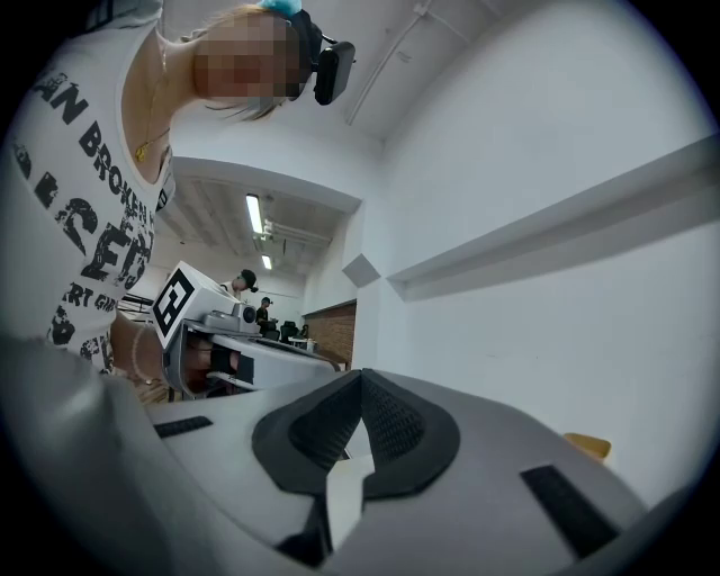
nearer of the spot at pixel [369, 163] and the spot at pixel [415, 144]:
spot at pixel [415, 144]
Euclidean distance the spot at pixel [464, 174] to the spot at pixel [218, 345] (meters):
1.00
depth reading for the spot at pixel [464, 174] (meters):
0.66
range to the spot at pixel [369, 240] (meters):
1.20
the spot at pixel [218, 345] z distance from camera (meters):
0.11
